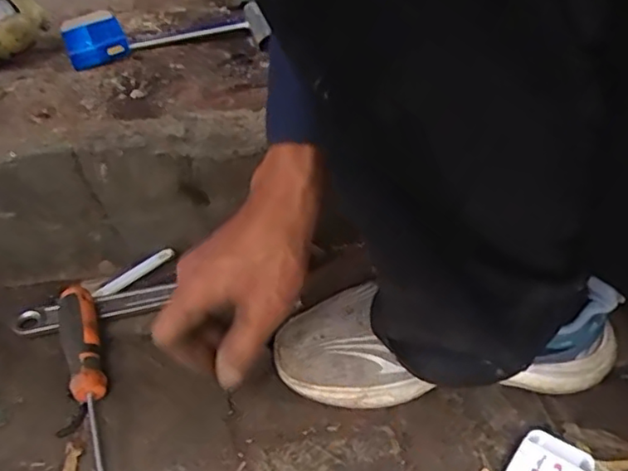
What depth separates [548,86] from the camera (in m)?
0.21

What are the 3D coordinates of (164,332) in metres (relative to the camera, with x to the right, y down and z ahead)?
(-0.100, 0.064, 0.402)

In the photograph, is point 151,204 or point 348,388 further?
point 151,204

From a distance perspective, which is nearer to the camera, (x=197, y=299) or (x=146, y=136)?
(x=197, y=299)

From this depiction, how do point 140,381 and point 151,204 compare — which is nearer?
point 140,381

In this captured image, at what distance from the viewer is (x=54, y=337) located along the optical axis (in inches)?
21.06

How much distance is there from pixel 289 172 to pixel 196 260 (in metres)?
0.08

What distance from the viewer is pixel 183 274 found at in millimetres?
398

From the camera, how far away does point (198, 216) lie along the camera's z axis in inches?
22.91

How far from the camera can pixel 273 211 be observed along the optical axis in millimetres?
397

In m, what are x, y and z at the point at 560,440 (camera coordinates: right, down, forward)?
(0.182, 0.152, 0.462)

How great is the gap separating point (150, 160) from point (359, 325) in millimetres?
228

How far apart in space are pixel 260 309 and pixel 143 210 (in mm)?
221

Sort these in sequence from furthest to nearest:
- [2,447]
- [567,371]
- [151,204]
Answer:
[151,204]
[567,371]
[2,447]

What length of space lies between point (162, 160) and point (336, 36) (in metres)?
0.35

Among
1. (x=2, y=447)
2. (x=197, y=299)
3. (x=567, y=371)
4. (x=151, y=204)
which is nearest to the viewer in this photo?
(x=197, y=299)

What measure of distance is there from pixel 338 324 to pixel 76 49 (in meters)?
0.35

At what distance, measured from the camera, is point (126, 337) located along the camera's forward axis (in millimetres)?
537

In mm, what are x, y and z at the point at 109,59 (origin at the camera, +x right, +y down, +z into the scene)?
(-193, -165, 576)

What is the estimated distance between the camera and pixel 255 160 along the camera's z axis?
0.57 meters

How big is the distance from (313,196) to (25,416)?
0.30 metres

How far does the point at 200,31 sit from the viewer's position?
631mm

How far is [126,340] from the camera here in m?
0.54
